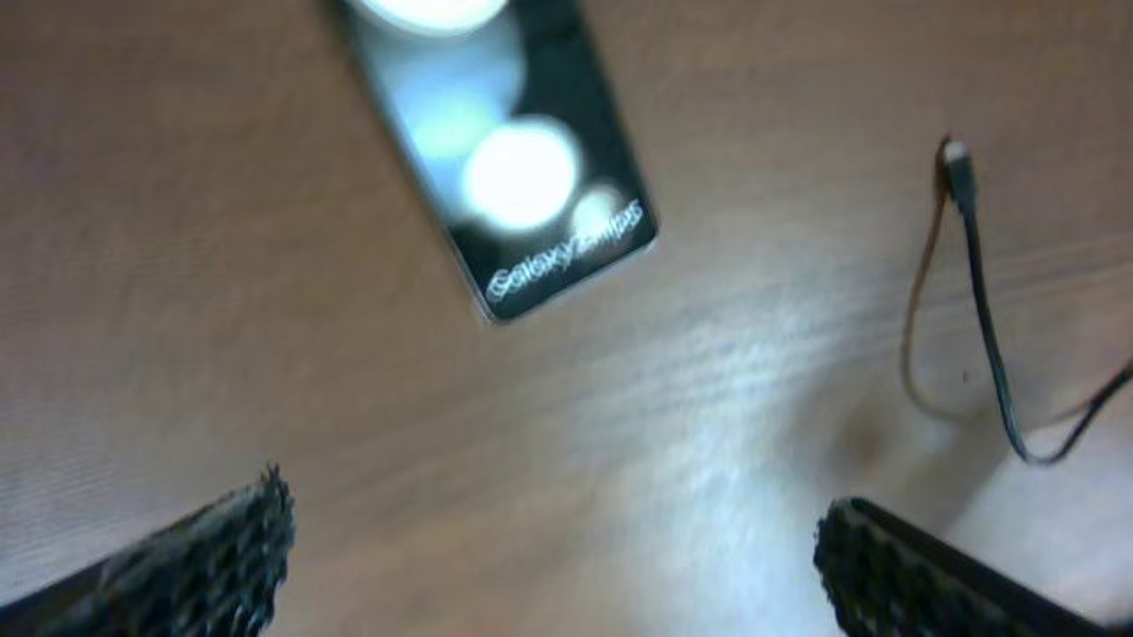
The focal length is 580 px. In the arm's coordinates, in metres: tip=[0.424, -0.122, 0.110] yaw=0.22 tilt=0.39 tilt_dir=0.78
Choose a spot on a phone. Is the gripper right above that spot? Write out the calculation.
Phone: pixel (482, 71)
Spot straight below the gripper: (450, 327)
Gap right in the image ≈ 0.012 m
Gap up in the image ≈ 0.087 m
Image right, in the arm's axes = (cos(yaw), sin(yaw)) = (cos(0.22), sin(0.22)) = (0.976, 0.218)
Image up, in the arm's axes = (-sin(yaw), cos(yaw)) = (-0.218, 0.976)
Move = gap right × image right + gap up × image up = 0.012 × (0.976, 0.218) + 0.087 × (-0.218, 0.976) = (-0.007, 0.088) m
New position = tip + move = (0.424, -0.122) + (-0.007, 0.088) = (0.417, -0.034) m
Length of the move = √((-0.007)² + 0.088²) = 0.088 m
Lined up (within 0.02 m)? 0.088 ≥ 0.02, so no
